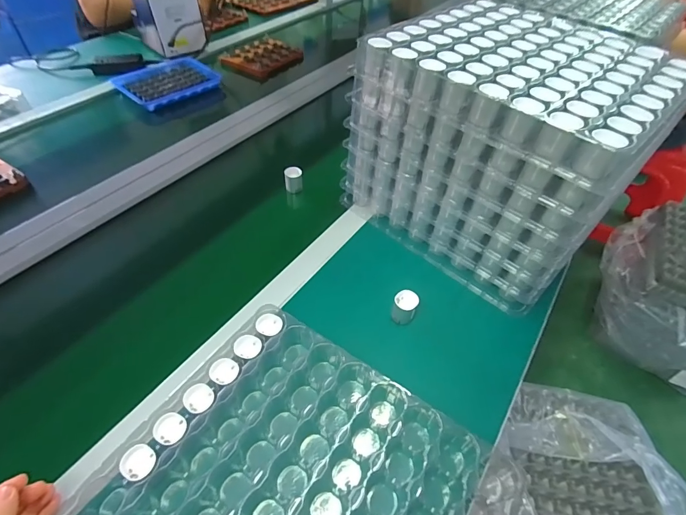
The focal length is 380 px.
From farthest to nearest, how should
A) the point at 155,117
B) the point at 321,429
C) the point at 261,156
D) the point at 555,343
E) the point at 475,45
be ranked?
1. the point at 261,156
2. the point at 555,343
3. the point at 155,117
4. the point at 475,45
5. the point at 321,429

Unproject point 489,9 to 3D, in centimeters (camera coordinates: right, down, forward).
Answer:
(22.7, -38.4, 58.6)

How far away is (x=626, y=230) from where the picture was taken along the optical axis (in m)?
1.305

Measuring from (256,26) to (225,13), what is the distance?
10.8cm

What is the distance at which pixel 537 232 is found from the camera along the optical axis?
0.426 metres

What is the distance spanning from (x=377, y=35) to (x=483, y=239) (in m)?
0.295

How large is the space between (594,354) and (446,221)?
3.963 feet

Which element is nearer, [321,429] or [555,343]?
[321,429]

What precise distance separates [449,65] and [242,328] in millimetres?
385

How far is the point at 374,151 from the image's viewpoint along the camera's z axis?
0.562 metres

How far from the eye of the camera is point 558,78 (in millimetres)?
433

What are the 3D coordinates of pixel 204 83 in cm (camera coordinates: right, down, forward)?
(-34.5, -43.4, 94.6)

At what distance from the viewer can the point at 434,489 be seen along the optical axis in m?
0.389

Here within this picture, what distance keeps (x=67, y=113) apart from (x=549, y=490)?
52.45 inches

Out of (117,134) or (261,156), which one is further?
(261,156)

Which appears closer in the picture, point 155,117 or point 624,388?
point 155,117

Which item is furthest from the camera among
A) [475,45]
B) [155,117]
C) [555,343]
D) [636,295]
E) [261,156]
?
[261,156]

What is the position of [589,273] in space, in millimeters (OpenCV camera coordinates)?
(965, 64, 1484)

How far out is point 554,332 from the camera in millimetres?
1322

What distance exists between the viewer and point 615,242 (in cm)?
132.4

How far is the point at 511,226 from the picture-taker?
1.504ft

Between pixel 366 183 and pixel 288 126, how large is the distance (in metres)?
1.090

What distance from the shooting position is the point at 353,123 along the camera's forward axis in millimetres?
550
